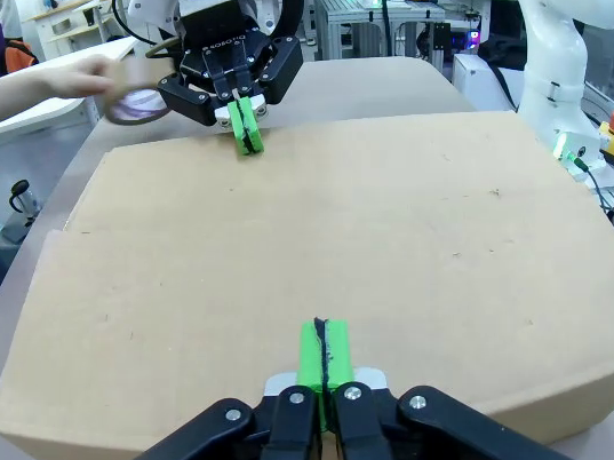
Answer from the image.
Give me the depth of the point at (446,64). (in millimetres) Close to 2123 millimetres.
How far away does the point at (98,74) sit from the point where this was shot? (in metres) 0.44 metres.
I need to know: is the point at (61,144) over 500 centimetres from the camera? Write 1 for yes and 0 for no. 0
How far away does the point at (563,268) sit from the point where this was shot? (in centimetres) 18 centimetres.
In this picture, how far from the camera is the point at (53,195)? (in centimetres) About 47 centimetres.
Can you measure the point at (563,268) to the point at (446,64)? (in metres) About 2.26 metres.
